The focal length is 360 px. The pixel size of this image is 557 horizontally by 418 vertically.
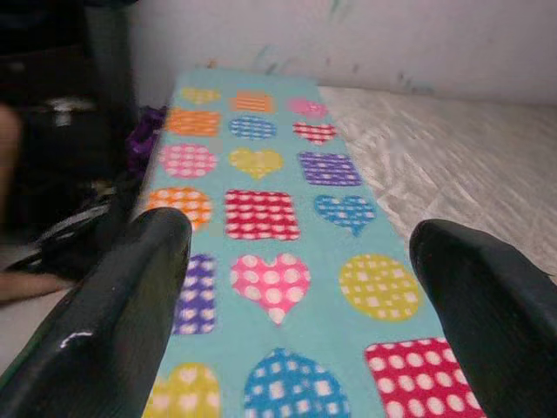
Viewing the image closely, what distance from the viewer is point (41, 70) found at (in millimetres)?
830

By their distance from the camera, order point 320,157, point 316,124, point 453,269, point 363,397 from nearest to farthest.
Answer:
point 453,269
point 363,397
point 320,157
point 316,124

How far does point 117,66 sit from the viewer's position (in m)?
0.994

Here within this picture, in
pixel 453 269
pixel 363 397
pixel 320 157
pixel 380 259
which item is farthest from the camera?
pixel 320 157

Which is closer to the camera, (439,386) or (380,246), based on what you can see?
(439,386)

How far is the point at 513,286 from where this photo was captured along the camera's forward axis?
6.4 cm

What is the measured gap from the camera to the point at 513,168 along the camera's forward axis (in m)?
0.980

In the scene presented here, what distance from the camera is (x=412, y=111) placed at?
121.8cm

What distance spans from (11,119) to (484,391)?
0.904m

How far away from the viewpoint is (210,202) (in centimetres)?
68.2

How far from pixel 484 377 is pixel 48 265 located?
1.086 metres

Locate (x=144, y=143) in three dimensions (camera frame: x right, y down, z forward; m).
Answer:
(-0.412, -0.196, 1.070)

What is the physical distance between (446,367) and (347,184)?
428 millimetres

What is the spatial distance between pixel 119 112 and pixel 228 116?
1.129 feet

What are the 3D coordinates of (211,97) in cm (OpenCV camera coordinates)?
(-20.0, -32.0, 102.7)

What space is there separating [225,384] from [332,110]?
0.905 m

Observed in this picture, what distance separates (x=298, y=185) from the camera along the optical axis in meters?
0.766

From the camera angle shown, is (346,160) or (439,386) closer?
(439,386)

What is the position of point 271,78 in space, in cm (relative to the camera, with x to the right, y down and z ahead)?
(-2.9, -44.8, 122.4)

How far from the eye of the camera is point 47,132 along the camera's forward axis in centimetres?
91.4

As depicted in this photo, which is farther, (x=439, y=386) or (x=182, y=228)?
(x=439, y=386)

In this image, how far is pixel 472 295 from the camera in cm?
7.5

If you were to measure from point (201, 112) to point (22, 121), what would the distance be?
0.441 metres
